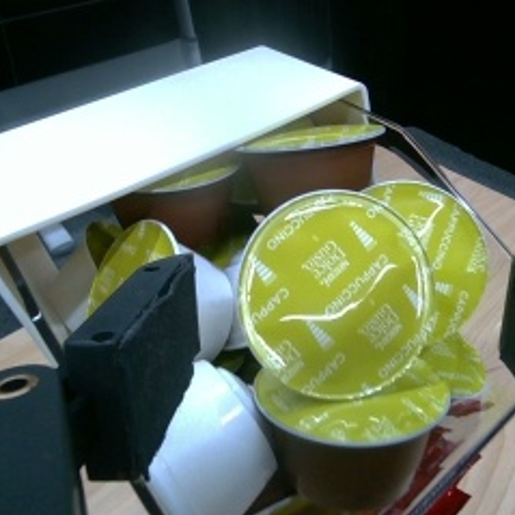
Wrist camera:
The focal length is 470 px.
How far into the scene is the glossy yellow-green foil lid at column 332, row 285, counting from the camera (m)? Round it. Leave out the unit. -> 0.12
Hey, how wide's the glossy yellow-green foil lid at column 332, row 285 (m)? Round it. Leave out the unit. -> 0.05
